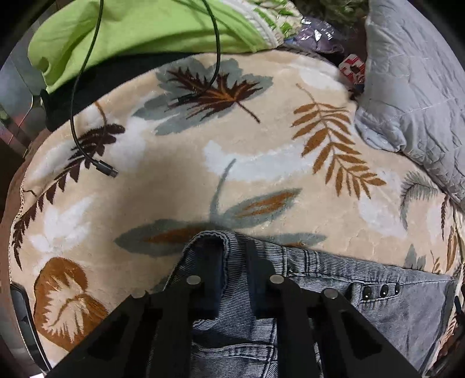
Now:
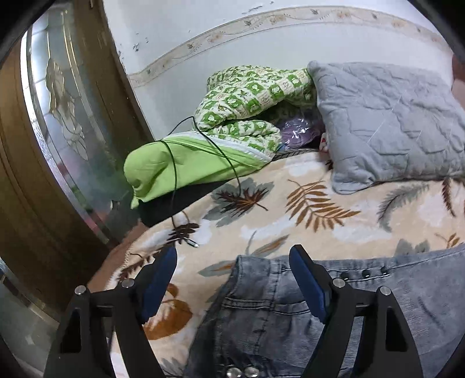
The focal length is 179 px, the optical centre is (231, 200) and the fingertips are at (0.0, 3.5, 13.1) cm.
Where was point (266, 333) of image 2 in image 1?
out of view
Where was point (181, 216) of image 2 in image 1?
[92, 114]
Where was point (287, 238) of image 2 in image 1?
[297, 197]
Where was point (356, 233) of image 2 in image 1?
[380, 218]
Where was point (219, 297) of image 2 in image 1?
[156, 308]
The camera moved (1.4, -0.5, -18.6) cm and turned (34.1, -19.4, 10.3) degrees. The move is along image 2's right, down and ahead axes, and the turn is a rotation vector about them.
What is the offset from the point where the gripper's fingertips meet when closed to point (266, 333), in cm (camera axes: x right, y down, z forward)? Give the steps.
In image 1: out of view, so can't triangulate
Depth ≈ 15.3 cm
Right of the camera ≈ 3.8 cm
Down from the camera ≈ 14.6 cm
From the fingertips = (right, down, depth) - fingertips = (3.8, 14.6, 15.3) - (0.0, 3.5, 13.1) = (3.8, 11.1, 2.2) cm
Is that point where the fingertips would close? no
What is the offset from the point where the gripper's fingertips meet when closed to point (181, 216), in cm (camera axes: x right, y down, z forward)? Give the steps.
In image 1: (92, 114)
Lens distortion: too large to triangulate
Depth ≈ 37.5 cm
Right of the camera ≈ -10.8 cm
Down from the camera ≈ 3.6 cm
From the fingertips = (right, down, depth) - fingertips = (-10.8, 3.6, 37.5) - (0.0, 3.5, 13.1) = (-10.8, 0.1, 24.4) cm
Is that point where the fingertips would close? no
